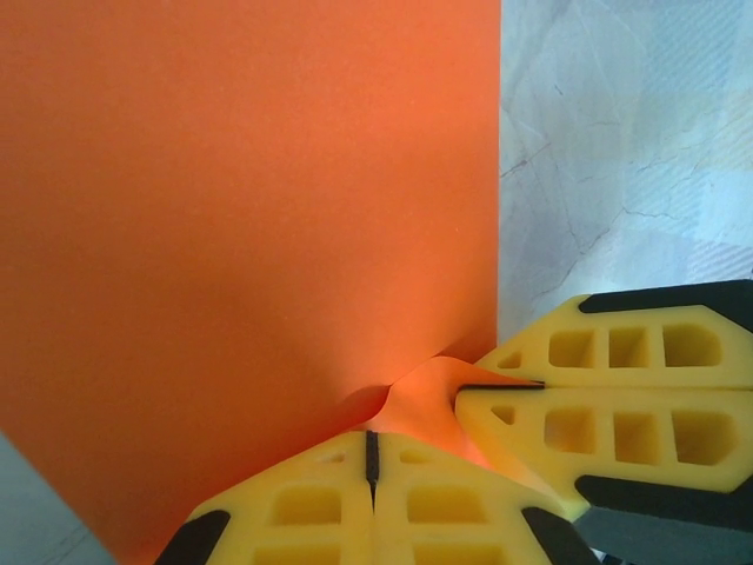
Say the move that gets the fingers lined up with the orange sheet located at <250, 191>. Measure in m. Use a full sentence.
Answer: To line the gripper up with the orange sheet located at <250, 191>, it should move 0.019m to the left and 0.054m up.
